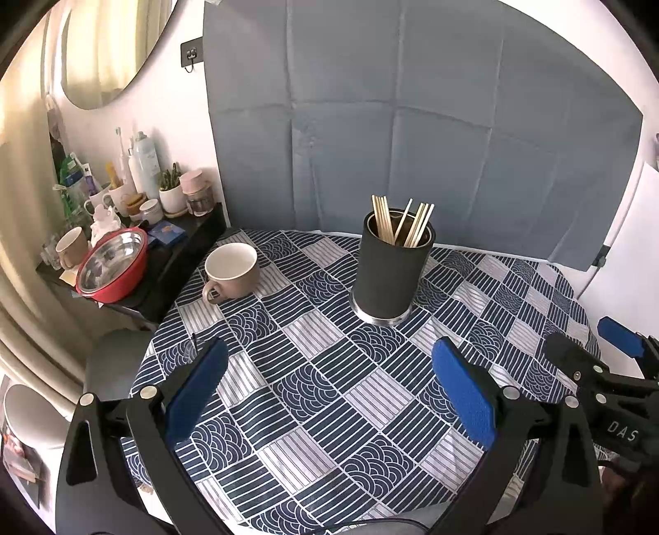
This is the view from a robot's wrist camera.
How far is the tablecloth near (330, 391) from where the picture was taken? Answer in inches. Close to 13.1 inches.
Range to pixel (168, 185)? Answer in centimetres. 50.3 centimetres from the camera.
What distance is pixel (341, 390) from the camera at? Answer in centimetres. Pixel (341, 390) sits about 33.3 centimetres away.
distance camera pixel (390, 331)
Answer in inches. 16.2 inches from the camera.
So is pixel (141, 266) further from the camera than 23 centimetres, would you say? yes
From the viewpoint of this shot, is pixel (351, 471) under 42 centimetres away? yes
